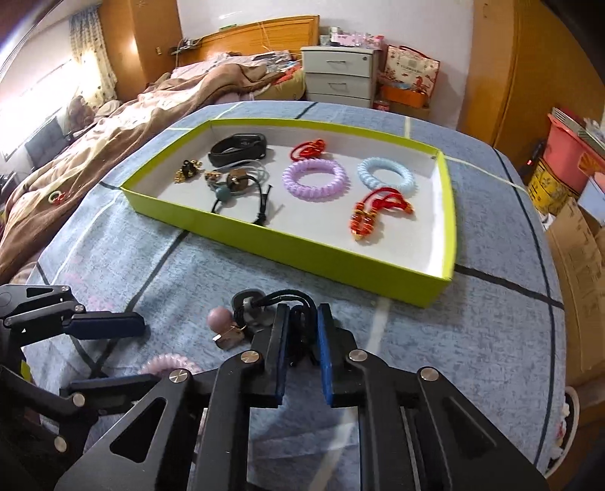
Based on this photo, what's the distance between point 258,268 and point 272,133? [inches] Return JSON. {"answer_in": 6.5}
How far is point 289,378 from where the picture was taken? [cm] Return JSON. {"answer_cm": 10.5}
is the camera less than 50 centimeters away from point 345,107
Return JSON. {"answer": true}
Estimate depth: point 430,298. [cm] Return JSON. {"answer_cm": 11.1}
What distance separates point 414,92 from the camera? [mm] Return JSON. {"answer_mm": 1061}
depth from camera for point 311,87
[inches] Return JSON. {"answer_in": 43.2}
